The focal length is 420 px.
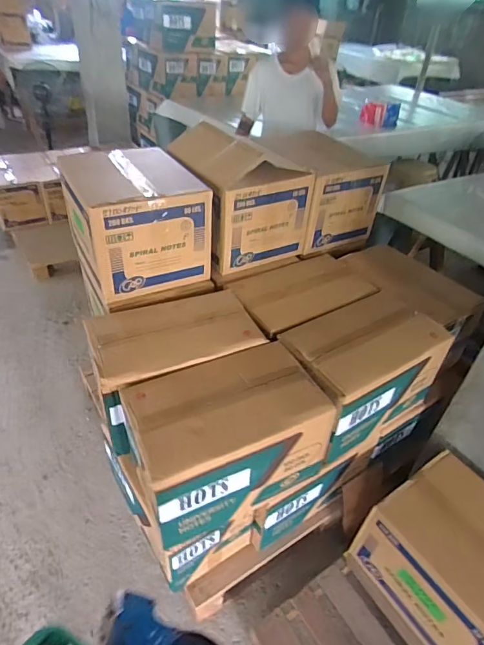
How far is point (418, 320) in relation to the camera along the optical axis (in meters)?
1.38

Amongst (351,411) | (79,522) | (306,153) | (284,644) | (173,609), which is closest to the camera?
(351,411)

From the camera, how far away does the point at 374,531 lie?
4.357 feet

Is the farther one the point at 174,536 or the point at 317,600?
the point at 317,600

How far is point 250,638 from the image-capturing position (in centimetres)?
135.4

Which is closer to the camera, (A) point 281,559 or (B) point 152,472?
(B) point 152,472

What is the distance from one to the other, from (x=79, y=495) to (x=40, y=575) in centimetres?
32.6

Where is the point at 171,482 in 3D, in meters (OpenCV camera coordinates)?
(-0.151, 0.347, 0.905)

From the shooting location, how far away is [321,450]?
3.779 feet

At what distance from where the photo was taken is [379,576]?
1.41 meters

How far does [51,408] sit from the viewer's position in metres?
2.17

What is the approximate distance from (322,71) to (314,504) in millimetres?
2148

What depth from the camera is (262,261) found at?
163.1 cm

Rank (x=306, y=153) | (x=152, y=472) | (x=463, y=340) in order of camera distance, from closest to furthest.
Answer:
1. (x=152, y=472)
2. (x=463, y=340)
3. (x=306, y=153)

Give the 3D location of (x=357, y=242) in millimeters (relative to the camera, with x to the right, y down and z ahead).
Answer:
(531, -370, 1930)

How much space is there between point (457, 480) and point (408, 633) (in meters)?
0.52

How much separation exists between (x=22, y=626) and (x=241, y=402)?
1135 mm

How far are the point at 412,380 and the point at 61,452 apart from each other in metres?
1.58

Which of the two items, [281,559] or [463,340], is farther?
[463,340]

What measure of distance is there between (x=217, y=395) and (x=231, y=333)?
269 mm

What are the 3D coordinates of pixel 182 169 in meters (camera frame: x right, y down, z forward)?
(-0.201, -0.516, 1.409)

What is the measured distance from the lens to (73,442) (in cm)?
200.1

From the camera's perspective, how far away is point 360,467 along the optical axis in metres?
1.54
